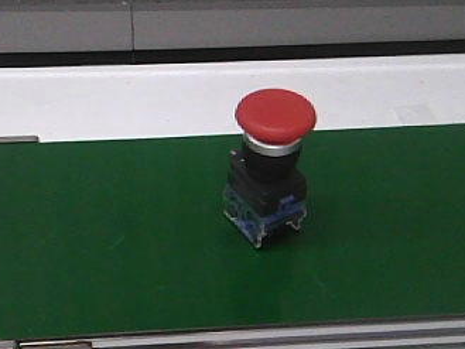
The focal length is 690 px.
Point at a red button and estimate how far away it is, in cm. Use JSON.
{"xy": [273, 115], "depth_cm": 31.7}
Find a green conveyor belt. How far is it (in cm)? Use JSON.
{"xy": [47, 239], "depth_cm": 36.9}
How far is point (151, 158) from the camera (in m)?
0.415
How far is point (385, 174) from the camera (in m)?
0.406
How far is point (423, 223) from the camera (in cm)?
37.9
